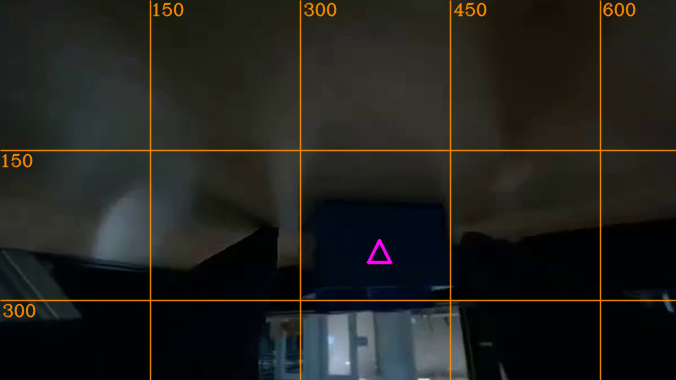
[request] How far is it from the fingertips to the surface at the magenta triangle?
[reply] about 2 cm
